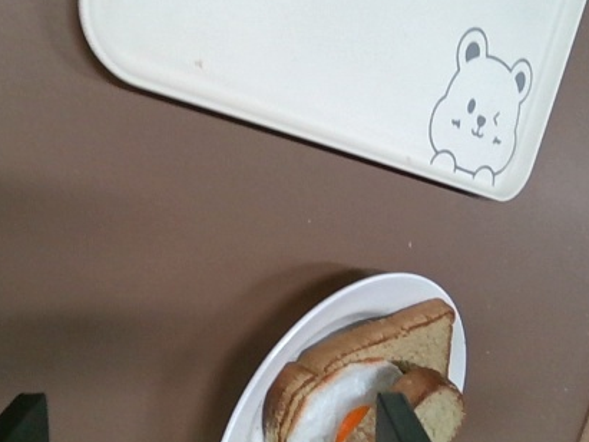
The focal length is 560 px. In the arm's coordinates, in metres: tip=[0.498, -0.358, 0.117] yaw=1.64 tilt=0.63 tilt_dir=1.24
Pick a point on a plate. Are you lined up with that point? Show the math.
Plate: pixel (373, 2)
Where the gripper would land if it went straight down: (82, 264)
Gap right in the picture ≈ 0.184 m
Gap up in the picture ≈ 0.115 m
Picture right, in the arm's axes = (cos(yaw), sin(yaw)) = (cos(1.64), sin(1.64)) = (-0.069, 0.998)
Picture up, in the arm's axes = (-sin(yaw), cos(yaw)) = (-0.998, -0.069)
Move = gap right * picture right + gap up * picture up = 0.184 * (-0.069, 0.998) + 0.115 * (-0.998, -0.069) = (-0.127, 0.176) m
Target = tip + move = (0.498, -0.358) + (-0.127, 0.176) = (0.371, -0.182) m
Length of the move = sqrt((-0.127)^2 + 0.176^2) = 0.217 m
Lined up (within 0.02 m)? 0.217 >= 0.02, so no
